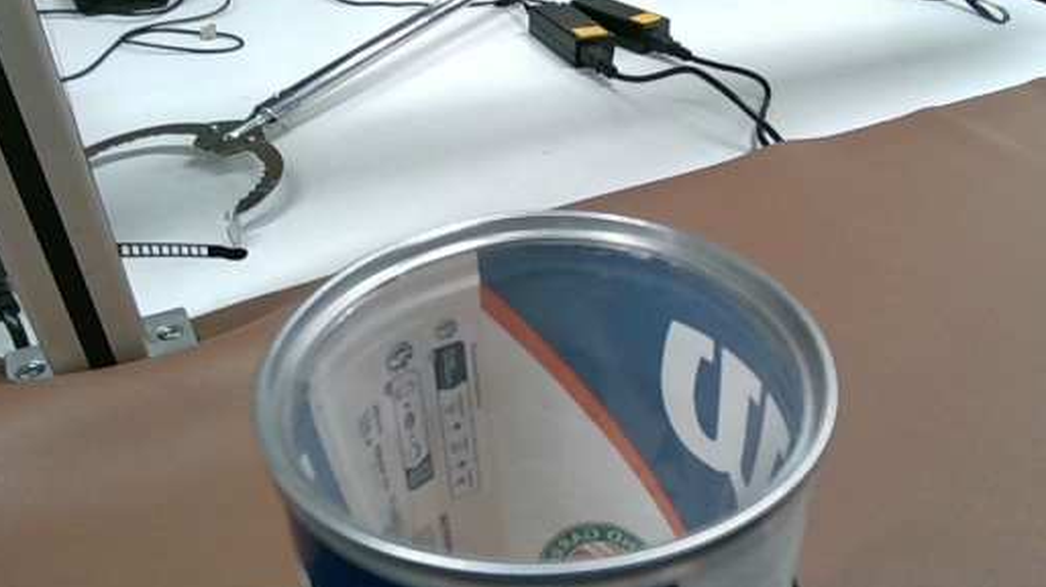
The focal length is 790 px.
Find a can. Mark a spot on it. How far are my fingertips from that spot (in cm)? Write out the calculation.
Where the fingertips would meet: pixel (564, 582), depth ≈ 16.4 cm
Can: pixel (547, 427), depth ≈ 16.2 cm
Forward = object depth - fingertip depth = 16.2 - 16.4 = -0.2 cm
Right of the fingertips ≈ -0.3 cm
Down from the fingertips ≈ -3.3 cm
Straight-line distance = √(forward² + right² + down²) = √((-0.2)² + (-0.3)² + (-3.3)²) = 3.3 cm
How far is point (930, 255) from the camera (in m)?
0.516
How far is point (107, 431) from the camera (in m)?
0.332
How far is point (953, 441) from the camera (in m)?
0.384
